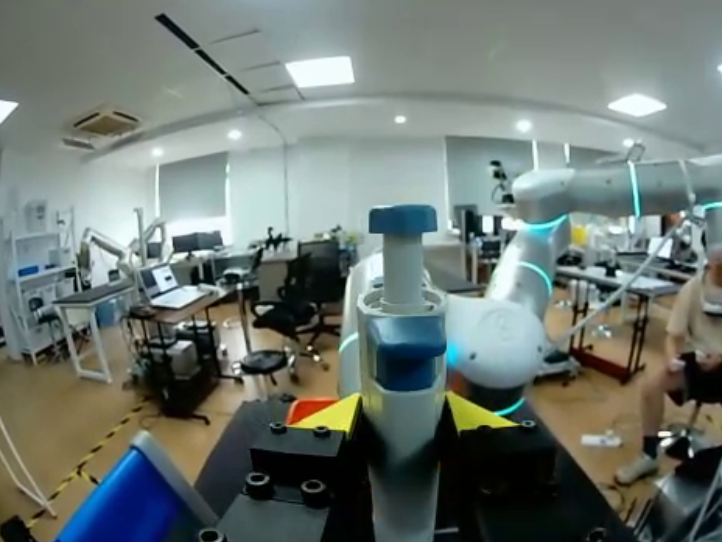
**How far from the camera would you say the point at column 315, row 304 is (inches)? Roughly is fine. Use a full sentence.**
Along the camera's viewing axis, the point at column 315, row 304 is 110 in out.

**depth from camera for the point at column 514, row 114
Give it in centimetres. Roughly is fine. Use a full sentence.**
The range from the camera to the point at column 514, row 114 is 362 cm.

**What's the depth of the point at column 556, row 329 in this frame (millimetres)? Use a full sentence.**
The camera sees the point at column 556, row 329 at a depth of 3003 mm.

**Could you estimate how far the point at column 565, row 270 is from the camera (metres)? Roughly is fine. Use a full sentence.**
From the viewpoint of this photo, the point at column 565, row 270 is 2.33 m away.

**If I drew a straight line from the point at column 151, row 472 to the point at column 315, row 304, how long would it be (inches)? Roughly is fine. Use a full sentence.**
In the real scene, the point at column 151, row 472 and the point at column 315, row 304 are separated by 103 in, point to point.

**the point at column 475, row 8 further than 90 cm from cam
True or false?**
True.

